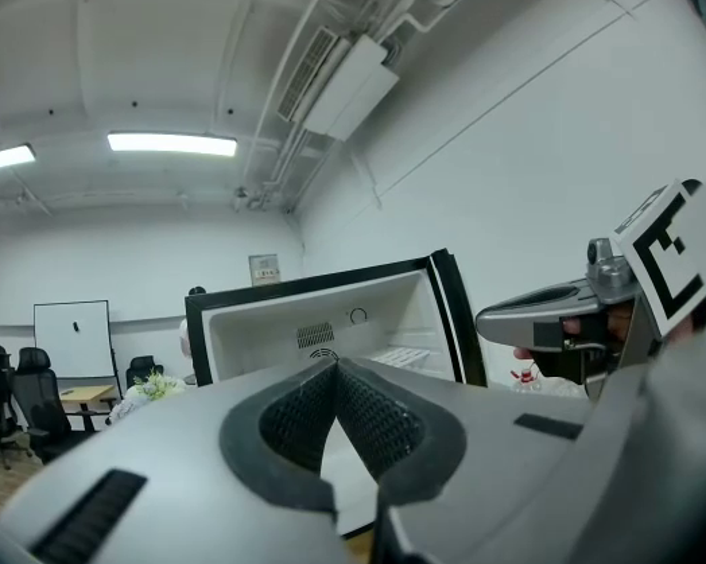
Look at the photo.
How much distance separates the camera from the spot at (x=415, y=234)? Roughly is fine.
It's 1.7 m away.
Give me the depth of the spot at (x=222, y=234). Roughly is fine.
2.6 m.
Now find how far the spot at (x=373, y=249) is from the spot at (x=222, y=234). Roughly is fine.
2.2 m or so.
